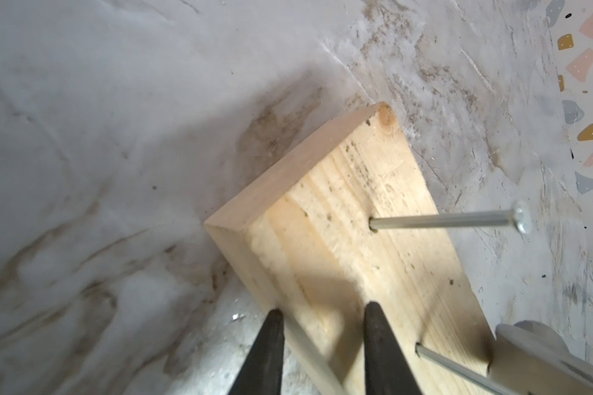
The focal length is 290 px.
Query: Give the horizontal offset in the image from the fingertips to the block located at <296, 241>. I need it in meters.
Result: Measured sideways from the fingers, the position of the block located at <296, 241> is 0.005m to the left.
